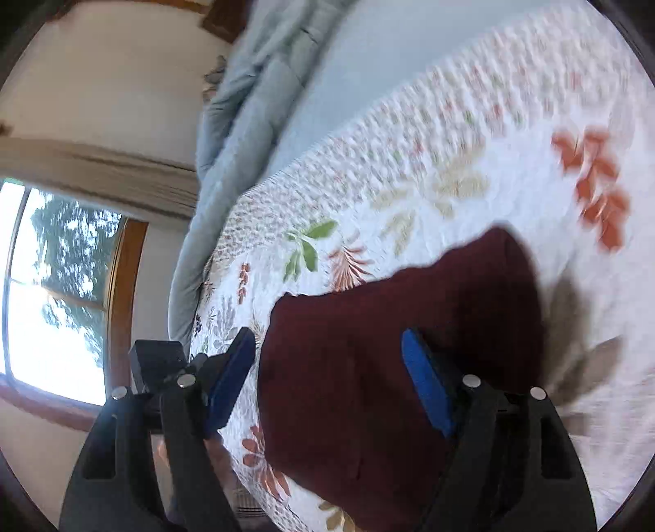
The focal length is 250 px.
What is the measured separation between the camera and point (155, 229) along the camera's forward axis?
120.3 cm

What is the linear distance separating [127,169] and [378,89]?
55.28 inches

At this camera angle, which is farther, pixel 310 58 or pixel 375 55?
pixel 310 58

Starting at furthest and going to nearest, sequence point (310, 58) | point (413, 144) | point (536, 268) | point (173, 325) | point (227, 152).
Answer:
point (173, 325)
point (227, 152)
point (310, 58)
point (413, 144)
point (536, 268)

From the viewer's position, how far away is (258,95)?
557 millimetres

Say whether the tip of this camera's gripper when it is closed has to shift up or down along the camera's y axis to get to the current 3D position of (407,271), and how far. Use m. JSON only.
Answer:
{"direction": "up", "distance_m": 0.034}

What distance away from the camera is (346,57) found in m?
0.413

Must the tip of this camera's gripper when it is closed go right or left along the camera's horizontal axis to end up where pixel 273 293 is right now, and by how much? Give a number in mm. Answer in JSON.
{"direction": "left", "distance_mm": 97}

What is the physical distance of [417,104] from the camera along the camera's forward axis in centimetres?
24.5

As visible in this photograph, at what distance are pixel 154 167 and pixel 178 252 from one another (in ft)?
1.744

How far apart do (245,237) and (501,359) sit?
1.882 ft

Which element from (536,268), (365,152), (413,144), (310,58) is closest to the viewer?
(536,268)

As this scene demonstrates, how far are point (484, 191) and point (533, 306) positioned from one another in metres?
0.098

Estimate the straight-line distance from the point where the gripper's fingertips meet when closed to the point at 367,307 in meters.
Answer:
0.117

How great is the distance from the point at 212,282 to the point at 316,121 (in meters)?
0.545

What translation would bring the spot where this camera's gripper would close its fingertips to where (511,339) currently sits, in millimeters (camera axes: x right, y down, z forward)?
(127, 13, 8)

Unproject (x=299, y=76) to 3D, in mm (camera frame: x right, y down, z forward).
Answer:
(-78, -526, 538)

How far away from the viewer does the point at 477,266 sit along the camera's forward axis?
0.168 m

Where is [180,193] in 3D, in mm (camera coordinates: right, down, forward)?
(-841, -430, 1211)

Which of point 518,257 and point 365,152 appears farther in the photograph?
point 365,152

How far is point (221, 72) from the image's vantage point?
3.940ft

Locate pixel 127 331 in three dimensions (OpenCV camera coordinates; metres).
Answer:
(-1.160, 0.363, 1.082)

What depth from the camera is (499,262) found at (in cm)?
15.5

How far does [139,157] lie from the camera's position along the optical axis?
104.6 cm

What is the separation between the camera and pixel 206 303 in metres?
0.727

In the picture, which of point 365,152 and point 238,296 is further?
point 238,296

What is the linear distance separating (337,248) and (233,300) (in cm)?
35.6
